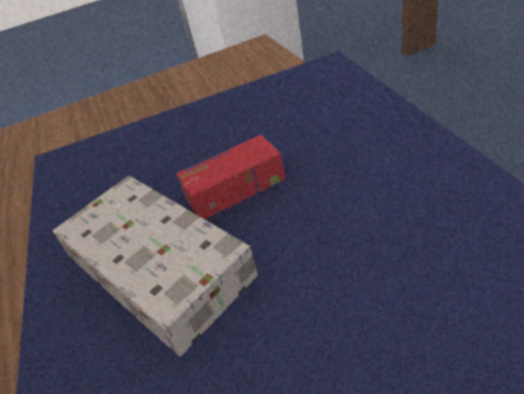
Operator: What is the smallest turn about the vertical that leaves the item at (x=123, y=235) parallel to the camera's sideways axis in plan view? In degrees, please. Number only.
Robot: 41
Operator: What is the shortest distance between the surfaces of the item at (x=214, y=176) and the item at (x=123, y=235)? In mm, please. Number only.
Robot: 15
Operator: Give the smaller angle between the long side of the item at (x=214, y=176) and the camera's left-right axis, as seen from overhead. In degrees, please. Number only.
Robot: 28
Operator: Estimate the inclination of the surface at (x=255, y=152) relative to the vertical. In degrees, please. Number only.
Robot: 90
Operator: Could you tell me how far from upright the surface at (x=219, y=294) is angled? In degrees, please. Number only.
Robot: 0
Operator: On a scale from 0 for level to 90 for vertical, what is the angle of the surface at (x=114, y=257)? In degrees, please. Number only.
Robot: 0
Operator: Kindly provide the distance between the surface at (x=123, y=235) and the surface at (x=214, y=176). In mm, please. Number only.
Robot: 99
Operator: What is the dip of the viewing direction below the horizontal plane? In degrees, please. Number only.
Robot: 42
